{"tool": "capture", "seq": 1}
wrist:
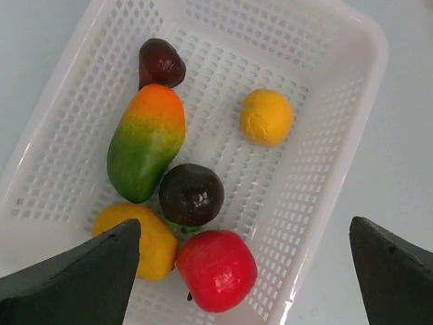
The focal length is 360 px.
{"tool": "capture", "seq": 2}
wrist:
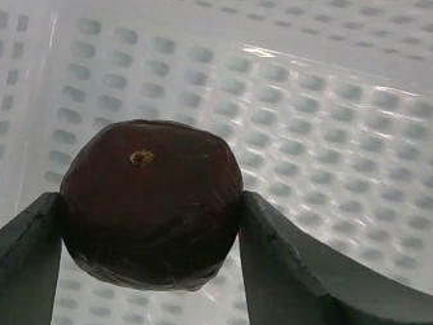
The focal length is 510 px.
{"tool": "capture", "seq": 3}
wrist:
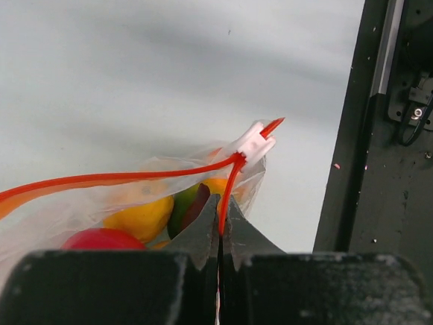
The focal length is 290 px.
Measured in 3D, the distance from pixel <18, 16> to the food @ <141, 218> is 30 centimeters.
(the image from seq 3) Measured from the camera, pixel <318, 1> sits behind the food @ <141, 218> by 11 centimeters.
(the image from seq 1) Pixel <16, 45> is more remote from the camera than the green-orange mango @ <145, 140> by 8 centimeters.
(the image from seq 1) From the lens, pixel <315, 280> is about 40 centimeters away.
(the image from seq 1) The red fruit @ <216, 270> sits 32 centimeters from the camera.
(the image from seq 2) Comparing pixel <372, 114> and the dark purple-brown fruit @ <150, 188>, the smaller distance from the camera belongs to the dark purple-brown fruit @ <150, 188>.
